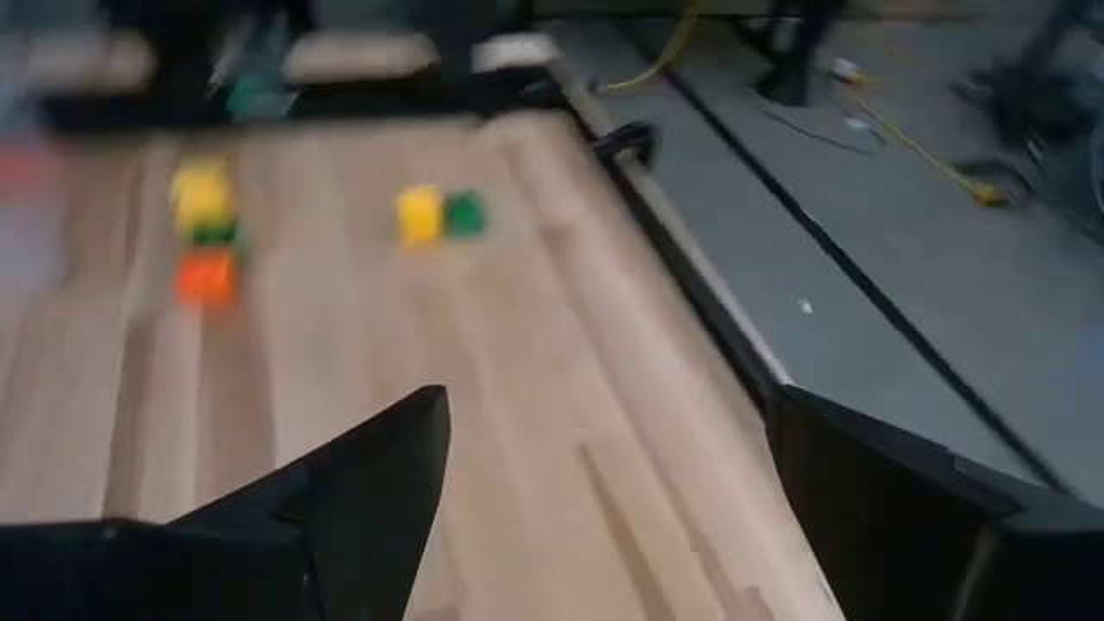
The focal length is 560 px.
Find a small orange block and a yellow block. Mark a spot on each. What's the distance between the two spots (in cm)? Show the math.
Small orange block: at (204, 278), depth: about 39.6 cm
Yellow block: at (423, 199), depth: about 46.7 cm
Difference in the image plane: about 15.6 cm
Depth difference = 46.7 - 39.6 = 7.1 cm
Distance = sqrt(difference in the image plane^2 + depth difference^2) = sqrt(15.6^2 + 7.1^2) = 17.1 cm
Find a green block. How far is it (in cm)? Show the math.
Pixel: (466, 214)
Opposite edges: (465, 192), (465, 235)
Apparent span = 235 - 192 = 43 px
Real span: about 3.8 cm
Depth = focal length * real span / apparent span = 560 * 3.8 / 43 = 49.5 cm
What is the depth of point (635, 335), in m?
0.44
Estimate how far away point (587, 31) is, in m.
2.87
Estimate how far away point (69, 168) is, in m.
0.47
